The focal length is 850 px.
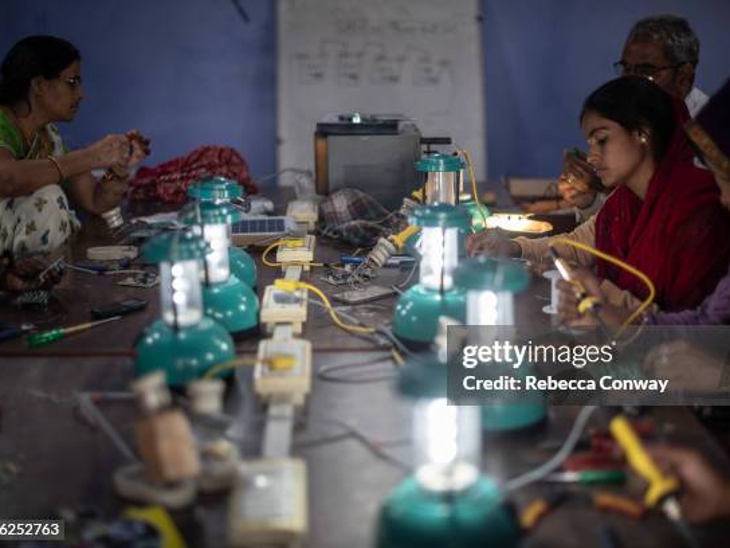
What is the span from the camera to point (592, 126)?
2.17m

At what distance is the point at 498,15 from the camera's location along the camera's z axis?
4.43 m

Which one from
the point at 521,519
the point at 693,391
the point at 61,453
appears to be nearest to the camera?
the point at 521,519

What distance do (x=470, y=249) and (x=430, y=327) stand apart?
27.9 inches

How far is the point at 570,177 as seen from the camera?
115 inches

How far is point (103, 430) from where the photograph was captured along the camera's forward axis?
1.35 metres

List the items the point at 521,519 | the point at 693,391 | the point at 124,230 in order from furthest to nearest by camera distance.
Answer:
the point at 124,230, the point at 693,391, the point at 521,519

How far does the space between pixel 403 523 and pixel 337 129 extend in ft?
7.60

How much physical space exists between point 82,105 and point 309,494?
3.83 meters

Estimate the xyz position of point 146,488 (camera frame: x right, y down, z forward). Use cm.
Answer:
(-29, 29, 114)

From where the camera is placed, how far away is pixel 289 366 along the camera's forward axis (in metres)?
1.47

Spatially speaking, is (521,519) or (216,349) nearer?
(521,519)

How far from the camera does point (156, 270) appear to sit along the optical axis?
7.77 ft

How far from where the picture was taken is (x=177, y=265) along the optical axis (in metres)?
1.52

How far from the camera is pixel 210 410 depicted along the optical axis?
1169mm

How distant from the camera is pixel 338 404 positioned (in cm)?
146

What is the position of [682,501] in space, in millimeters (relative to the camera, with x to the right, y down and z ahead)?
(405, 290, 1081)

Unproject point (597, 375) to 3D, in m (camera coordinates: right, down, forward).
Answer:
(0.44, 0.19, 1.62)

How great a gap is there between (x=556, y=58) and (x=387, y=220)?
2057 mm

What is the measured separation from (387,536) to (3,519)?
0.51 metres

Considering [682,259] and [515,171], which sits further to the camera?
[515,171]

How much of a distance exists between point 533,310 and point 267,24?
117 inches

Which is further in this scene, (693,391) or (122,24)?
(122,24)
